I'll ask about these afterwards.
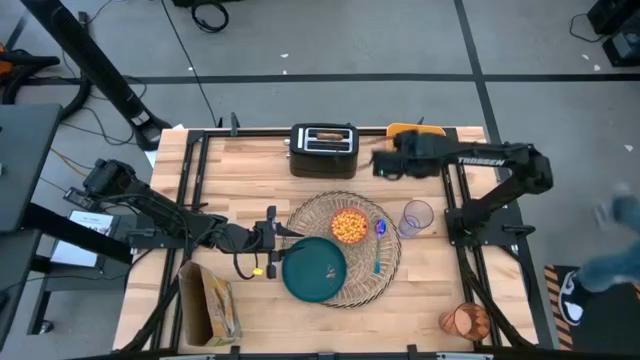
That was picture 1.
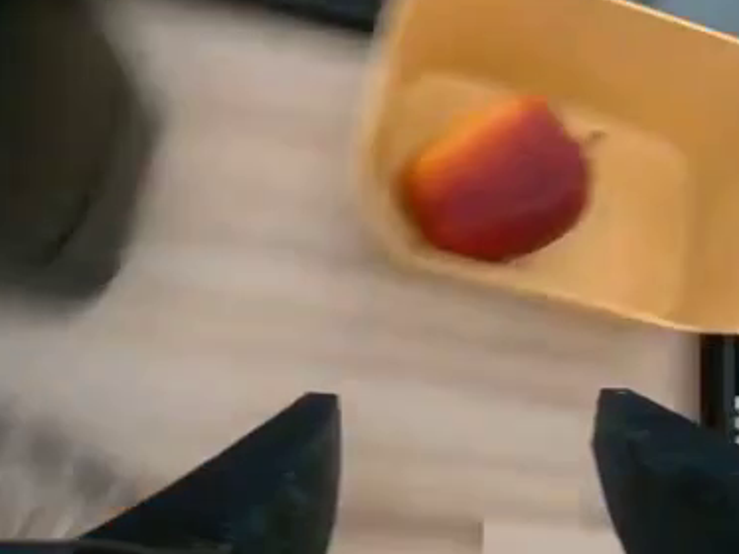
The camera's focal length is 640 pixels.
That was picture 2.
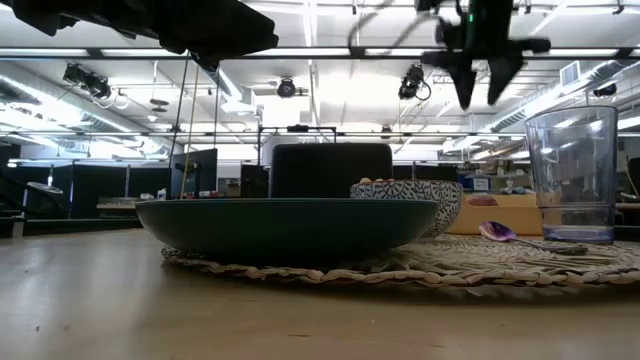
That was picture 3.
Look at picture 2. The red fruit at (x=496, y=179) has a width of 8.1 centimeters.
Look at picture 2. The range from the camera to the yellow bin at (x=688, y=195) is 35.8 centimeters.
